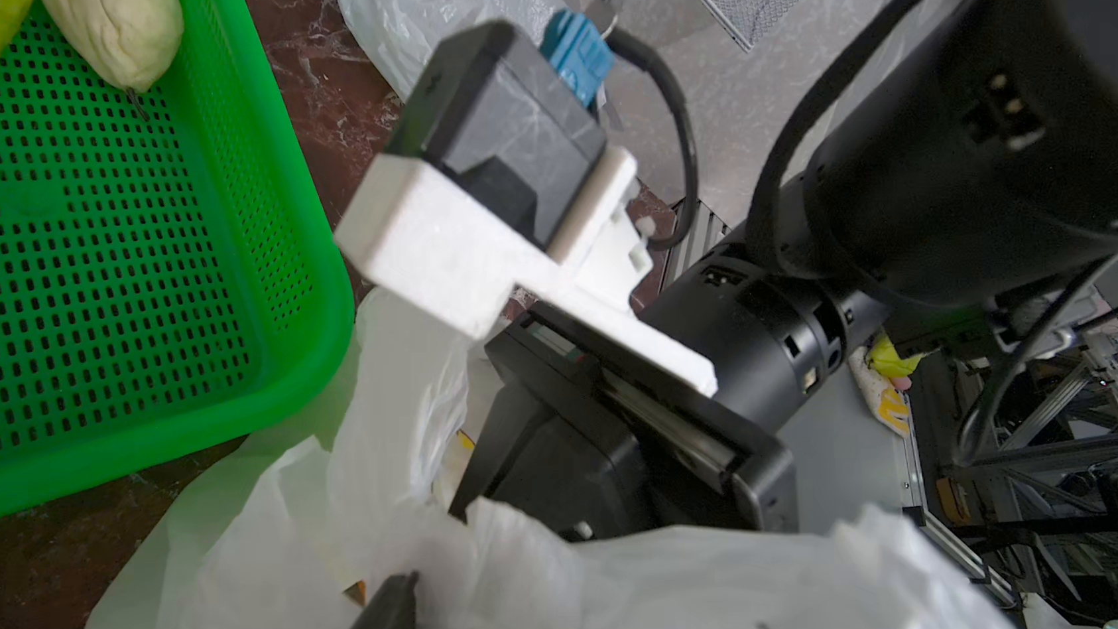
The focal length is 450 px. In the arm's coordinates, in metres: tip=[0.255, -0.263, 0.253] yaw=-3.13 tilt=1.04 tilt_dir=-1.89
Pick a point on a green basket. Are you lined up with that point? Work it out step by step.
Green basket: pixel (115, 292)
Where the gripper would land if lowered vertically: (332, 596)
Gap right in the picture ~ -0.158 m
Gap up in the picture ~ 0.158 m
Picture right, in the arm's axes = (cos(yaw), sin(yaw)) = (cos(-3.13), sin(-3.13)) = (-1.000, -0.012)
Picture up, in the arm's axes = (-sin(yaw), cos(yaw)) = (0.012, -1.000)
Move = gap right * picture right + gap up * picture up = -0.158 * (-1.000, -0.012) + 0.158 * (0.012, -1.000) = (0.160, -0.156) m
New position = tip + move = (0.255, -0.263) + (0.160, -0.156) = (0.415, -0.419) m
Length of the move = sqrt(0.160**2 + (-0.156)**2) = 0.223 m
Lined up (within 0.02 m)? 0.223 >= 0.02, so no
